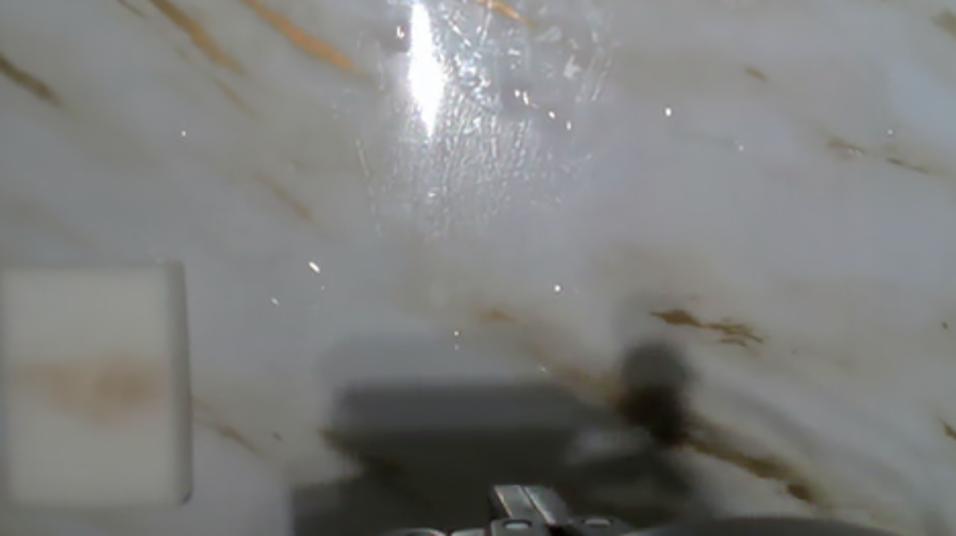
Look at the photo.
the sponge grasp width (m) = 0.072
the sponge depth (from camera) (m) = 0.364
